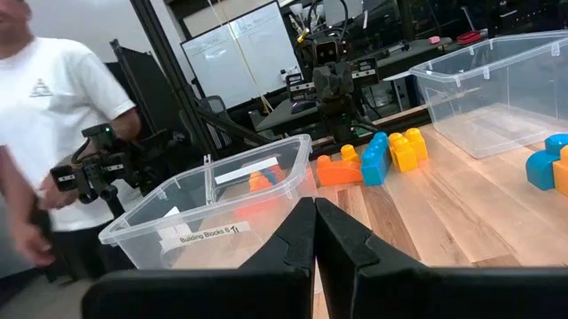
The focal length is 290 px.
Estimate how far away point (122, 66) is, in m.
2.487
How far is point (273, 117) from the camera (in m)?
1.366
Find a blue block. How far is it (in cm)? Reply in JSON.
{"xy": [377, 159], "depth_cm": 52.1}
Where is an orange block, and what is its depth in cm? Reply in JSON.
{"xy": [340, 172], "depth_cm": 57.6}
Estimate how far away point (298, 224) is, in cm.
8.1
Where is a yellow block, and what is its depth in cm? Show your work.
Location: (413, 134)
Endpoints: (410, 128), (425, 159)
Size in the image = sqrt((425 - 410)**2 + (159 - 128)**2) = 34 px
Actual size ~ 6.4 cm
Depth = focal length * actual size / size in the image = 290 * 6.4 / 34 = 54.6 cm
